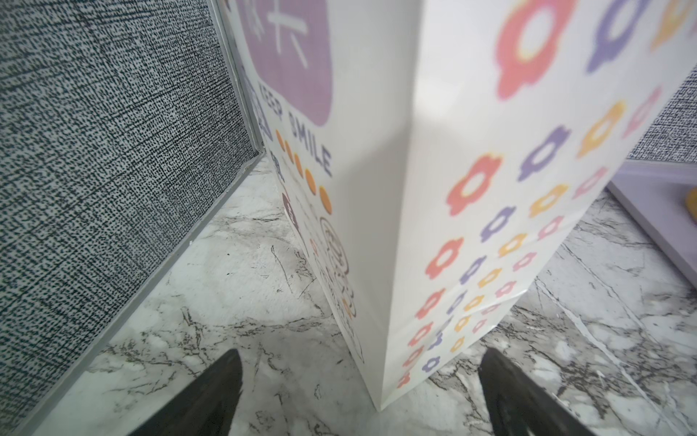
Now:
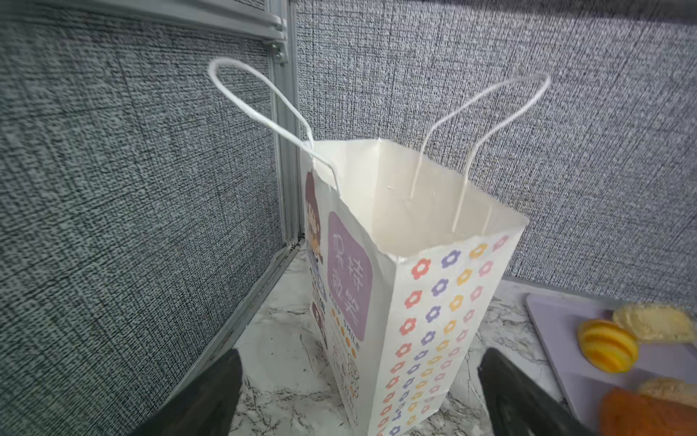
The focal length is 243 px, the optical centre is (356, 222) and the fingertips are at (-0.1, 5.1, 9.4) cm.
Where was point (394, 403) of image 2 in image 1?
[440, 314]
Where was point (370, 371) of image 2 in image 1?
[375, 197]
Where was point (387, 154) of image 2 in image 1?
out of view
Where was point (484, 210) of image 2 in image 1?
out of view
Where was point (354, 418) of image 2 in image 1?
[359, 350]
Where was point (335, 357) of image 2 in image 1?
[317, 259]
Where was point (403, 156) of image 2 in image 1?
out of view
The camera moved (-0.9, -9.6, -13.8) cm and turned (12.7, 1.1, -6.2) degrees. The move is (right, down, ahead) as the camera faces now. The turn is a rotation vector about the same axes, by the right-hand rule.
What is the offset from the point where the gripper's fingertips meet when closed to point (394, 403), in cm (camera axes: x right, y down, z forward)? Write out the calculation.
In image 1: (440, 314)
Lens distortion: small
Without the rotation = (440, 314) rotated by (-12.7, -1.1, 6.2) degrees = (430, 391)
Shift in x = 430 - 394 = 36 px
Pixels from centre = 430 - 356 = 74 px
Depth = (focal length × move right - pixels from centre × move ahead) / shift = (243 × (-0.9) - 74 × (-13.8)) / 36 = (-218.7 - (-1021.2)) / 36 = 802.5 / 36 = 22.3 cm
Right of the camera ≈ 3.4 cm
Down from the camera ≈ 15.5 cm
From the fingertips = (right, down, depth) - fingertips = (3.4, 15.5, 22.3) - (-0.1, 5.1, 9.4) = (3.5, 10.4, 12.9) cm
Is that point where the fingertips would close? no
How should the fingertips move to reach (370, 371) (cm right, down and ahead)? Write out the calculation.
In image 1: (375, 197)
Lens distortion: small, but non-square pixels can throw off triangulation
Depth by eye ≈ 18.9 cm
Right of the camera ≈ 1.0 cm
Down from the camera ≈ 10.8 cm
From the fingertips = (right, down, depth) - fingertips = (1.0, 10.8, 18.9) - (-0.1, 5.1, 9.4) = (1.1, 5.7, 9.5) cm
Is that point where the fingertips would close? no
